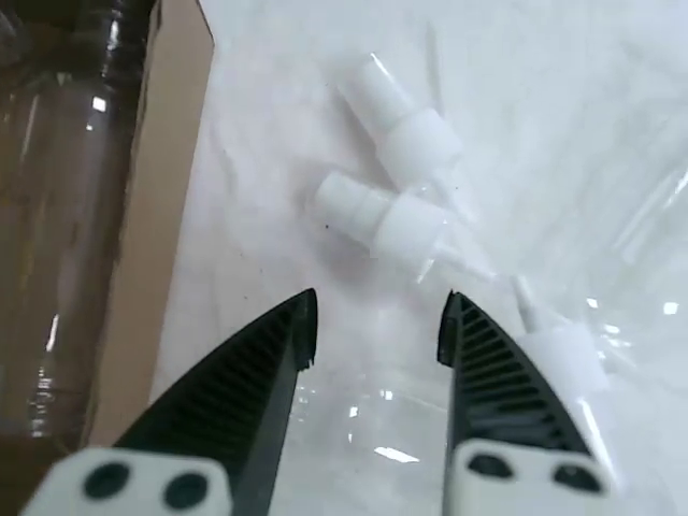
Give me the range from the camera to the point at column 441, row 262.

around 6.5 inches

Estimate the distance between the camera and the point at column 115, row 235.

around 6.4 inches

Estimate the distance between the camera and the point at column 383, row 304.

around 6.4 inches

I want to know how far the point at column 172, row 185 is from the camera.

around 5.9 inches

how far apart the point at column 441, row 262 and the point at column 383, row 304

around 1.0 inches

how far away is the point at column 283, row 117 from the camera in this shot

around 6.6 inches

dist the point at column 285, row 32 to the point at column 172, row 185?

around 2.6 inches

